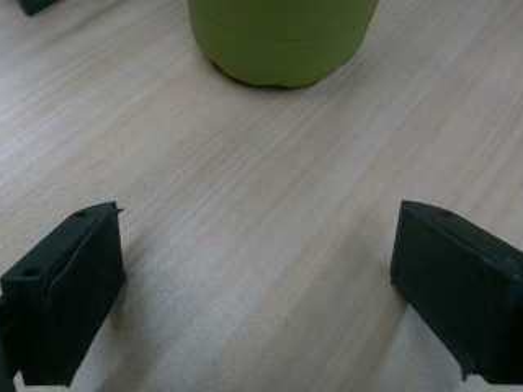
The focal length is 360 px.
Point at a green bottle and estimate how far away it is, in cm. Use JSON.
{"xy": [278, 43], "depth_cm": 11.8}
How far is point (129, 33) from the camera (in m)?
0.16
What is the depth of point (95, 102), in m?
0.14
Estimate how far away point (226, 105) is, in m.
0.14
